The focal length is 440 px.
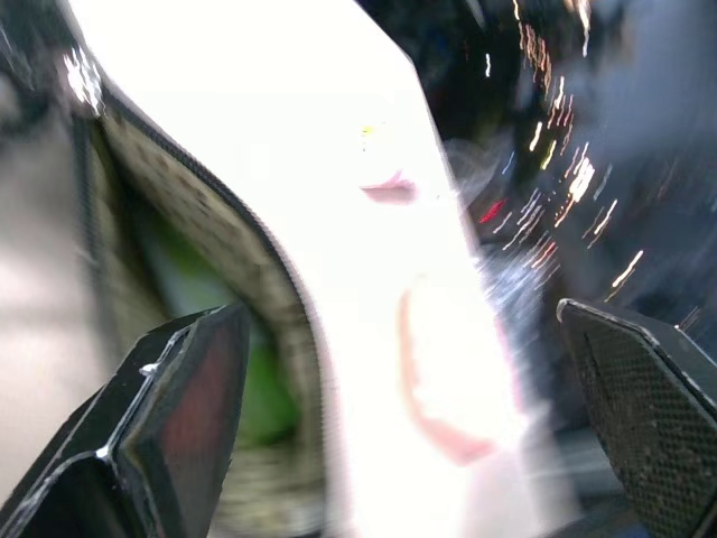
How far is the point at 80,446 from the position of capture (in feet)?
0.181

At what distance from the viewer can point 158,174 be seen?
0.132 m

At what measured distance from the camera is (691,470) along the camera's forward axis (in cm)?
6.1

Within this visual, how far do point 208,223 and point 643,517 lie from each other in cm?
12.9

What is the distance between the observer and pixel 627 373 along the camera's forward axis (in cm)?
7.5

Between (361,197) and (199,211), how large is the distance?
0.303 meters

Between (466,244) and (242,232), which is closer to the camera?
(242,232)

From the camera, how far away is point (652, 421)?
69 mm

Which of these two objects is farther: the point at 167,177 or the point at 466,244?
the point at 466,244

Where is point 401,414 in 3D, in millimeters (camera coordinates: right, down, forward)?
(36, 107, 325)

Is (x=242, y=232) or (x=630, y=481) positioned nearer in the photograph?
(x=630, y=481)

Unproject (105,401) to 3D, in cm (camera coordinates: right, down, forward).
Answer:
(-3.4, 1.8, 6.0)

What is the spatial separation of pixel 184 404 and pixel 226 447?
0.081 ft

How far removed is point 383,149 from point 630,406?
35.9cm

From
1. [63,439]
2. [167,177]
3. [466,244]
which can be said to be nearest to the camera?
[63,439]

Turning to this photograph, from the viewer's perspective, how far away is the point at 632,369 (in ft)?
0.241

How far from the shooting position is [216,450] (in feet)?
0.250

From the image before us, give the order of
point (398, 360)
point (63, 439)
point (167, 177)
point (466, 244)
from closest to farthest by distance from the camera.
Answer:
point (63, 439)
point (167, 177)
point (398, 360)
point (466, 244)

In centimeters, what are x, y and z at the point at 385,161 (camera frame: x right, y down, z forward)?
(3.1, -9.9, 40.4)

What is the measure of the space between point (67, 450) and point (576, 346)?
0.304 ft

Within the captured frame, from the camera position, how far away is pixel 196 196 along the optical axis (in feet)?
0.437

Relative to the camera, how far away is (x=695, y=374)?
63 mm

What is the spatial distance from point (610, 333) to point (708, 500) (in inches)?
1.12
